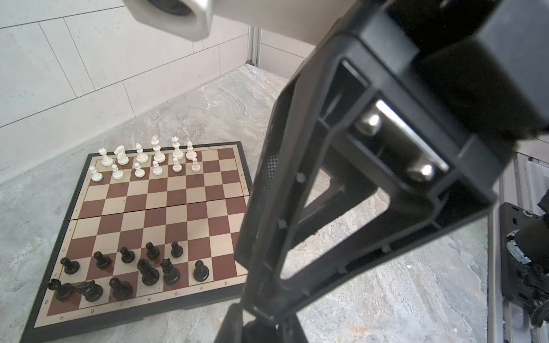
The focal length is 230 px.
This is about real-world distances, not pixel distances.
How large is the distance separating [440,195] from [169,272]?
292 mm

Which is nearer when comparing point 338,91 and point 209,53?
point 338,91

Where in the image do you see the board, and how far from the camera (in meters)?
[168, 219], 0.344 meters

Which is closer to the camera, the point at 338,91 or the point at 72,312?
the point at 338,91

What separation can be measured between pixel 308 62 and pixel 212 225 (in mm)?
314

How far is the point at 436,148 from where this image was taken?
6.7 cm

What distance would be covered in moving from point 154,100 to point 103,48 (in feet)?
0.50

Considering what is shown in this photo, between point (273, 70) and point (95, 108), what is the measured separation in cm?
55.4

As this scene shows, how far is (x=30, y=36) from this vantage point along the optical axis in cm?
35.4

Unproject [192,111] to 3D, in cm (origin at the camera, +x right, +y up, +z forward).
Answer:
(-21.0, 13.8, 57.5)

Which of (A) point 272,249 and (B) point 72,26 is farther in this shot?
(B) point 72,26

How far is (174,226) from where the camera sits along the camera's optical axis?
1.107ft

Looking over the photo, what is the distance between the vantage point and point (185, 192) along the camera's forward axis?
38.3 cm

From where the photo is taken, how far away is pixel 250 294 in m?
0.08

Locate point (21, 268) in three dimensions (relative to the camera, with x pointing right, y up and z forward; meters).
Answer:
(-0.344, -0.122, 0.283)

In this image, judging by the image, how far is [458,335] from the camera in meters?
0.31

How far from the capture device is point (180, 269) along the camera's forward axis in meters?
0.30

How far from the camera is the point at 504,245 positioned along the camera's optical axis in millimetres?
399
